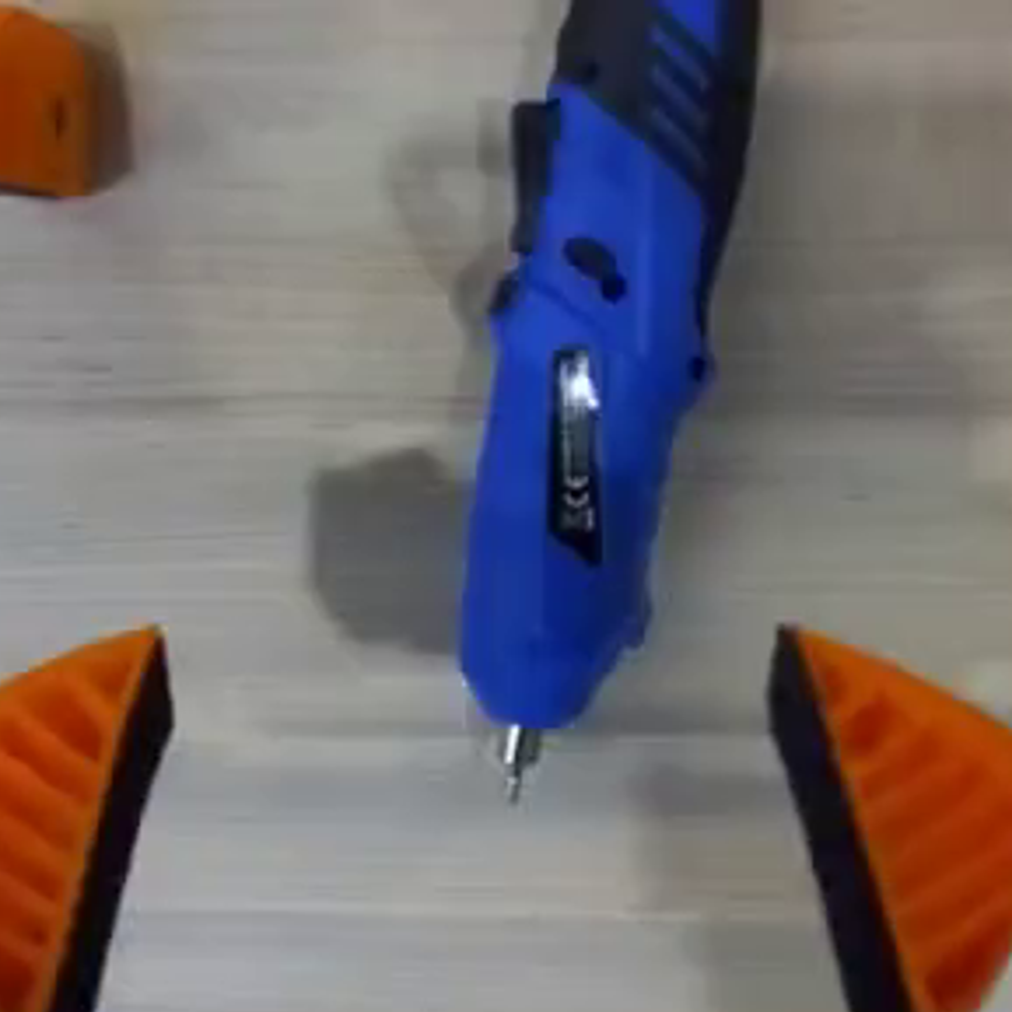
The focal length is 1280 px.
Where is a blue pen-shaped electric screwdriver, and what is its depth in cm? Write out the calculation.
Position in the image: (632, 141)
Opposite edges: (494, 383), (696, 405)
Size in the image = sqrt((696 - 494)^2 + (405 - 383)^2) = 203 px
Physical size ≈ 4.9 cm
Distance from the camera = focal length * physical size / size in the image = 1280 * 4.9 / 203 = 30.9 cm
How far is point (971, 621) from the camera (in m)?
0.348
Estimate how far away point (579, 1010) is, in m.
0.385
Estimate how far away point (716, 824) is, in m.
0.367
